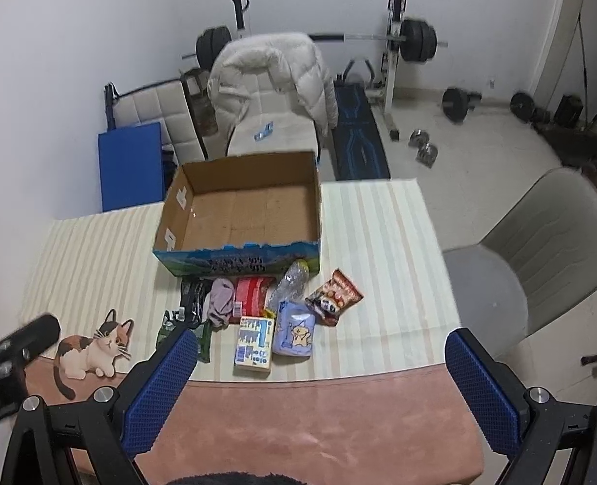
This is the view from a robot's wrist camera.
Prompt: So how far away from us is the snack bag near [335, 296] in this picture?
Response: The camera is 22.0 inches from the snack bag near [335, 296].

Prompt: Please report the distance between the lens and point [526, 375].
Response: Looks like 40.1 inches.

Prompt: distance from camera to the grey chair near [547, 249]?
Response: The depth is 27.6 inches.

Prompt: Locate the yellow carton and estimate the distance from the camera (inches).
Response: [255, 342], 20.3 inches

